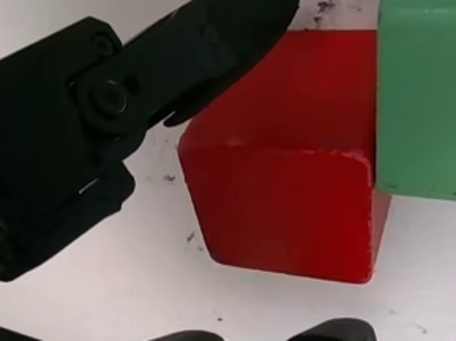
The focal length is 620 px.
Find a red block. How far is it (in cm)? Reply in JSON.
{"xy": [276, 157], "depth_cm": 14.2}
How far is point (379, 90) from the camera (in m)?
0.122
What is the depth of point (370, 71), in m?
0.152
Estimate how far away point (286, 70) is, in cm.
16.1
